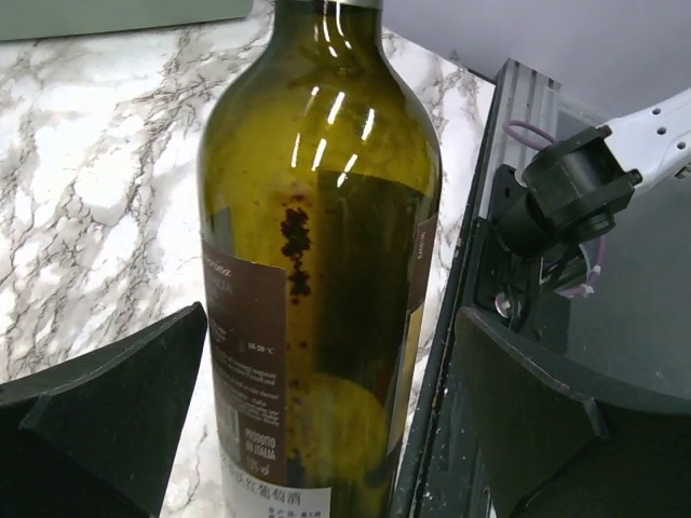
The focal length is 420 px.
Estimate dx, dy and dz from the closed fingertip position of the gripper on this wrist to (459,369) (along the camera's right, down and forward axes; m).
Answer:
(0.112, 0.082, 0.255)

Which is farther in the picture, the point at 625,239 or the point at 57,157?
the point at 625,239

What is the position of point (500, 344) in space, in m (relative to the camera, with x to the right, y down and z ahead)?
(0.038, 0.020, 0.107)

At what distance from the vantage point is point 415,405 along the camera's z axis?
0.376 metres

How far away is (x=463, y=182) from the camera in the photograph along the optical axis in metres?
0.503

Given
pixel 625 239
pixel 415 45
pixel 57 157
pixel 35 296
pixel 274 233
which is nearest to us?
pixel 274 233

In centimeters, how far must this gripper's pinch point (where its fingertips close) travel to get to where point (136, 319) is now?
25.0

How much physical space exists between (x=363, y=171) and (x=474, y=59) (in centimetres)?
62.9

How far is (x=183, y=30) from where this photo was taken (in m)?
0.473

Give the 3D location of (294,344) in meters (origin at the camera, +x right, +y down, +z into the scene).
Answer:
(-0.015, 0.022, 0.113)

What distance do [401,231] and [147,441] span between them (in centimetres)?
8.4

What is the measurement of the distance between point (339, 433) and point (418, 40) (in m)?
0.634

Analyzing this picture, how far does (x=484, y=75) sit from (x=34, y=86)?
0.577 meters

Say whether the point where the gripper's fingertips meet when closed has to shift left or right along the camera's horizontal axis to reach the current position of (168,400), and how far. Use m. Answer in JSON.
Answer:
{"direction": "left", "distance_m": 0.044}

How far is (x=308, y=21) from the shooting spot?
0.103 meters

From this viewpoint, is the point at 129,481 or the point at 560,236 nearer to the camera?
the point at 129,481

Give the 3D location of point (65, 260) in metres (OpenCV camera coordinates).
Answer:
(-0.229, -0.003, 0.339)

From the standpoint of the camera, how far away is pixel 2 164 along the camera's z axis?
35.6 centimetres

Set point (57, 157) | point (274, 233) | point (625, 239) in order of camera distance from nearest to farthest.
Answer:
point (274, 233) → point (57, 157) → point (625, 239)

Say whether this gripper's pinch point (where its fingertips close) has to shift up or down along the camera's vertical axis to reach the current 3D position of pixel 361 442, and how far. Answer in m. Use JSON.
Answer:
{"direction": "down", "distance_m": 0.038}

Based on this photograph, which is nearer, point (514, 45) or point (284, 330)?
point (284, 330)

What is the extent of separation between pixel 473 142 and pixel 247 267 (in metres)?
0.491

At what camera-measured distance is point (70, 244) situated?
345 mm

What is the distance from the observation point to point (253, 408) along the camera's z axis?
4.90 inches

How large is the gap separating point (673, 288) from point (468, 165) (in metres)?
0.303

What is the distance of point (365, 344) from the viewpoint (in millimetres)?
118

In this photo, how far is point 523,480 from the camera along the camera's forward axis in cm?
9.4
